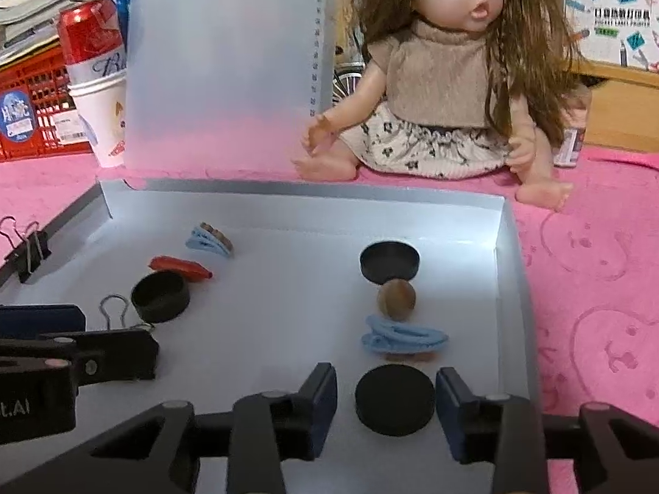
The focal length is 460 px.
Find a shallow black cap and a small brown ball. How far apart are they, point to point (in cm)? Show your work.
Shallow black cap: at (160, 296), depth: about 22.6 cm
Small brown ball: at (397, 296), depth: about 22.1 cm
Gap in the image plane: about 12.9 cm
Depth gap = 22.6 - 22.1 = 0.5 cm
Total distance = sqrt(gap in the image plane^2 + depth gap^2) = sqrt(12.9^2 + 0.5^2) = 12.9 cm
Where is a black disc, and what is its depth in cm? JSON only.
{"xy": [394, 395], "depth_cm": 18.2}
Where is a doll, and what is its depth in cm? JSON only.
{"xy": [465, 84], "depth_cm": 32.7}
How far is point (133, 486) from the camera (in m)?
0.054
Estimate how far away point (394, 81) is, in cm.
35.0
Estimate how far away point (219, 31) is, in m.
0.355
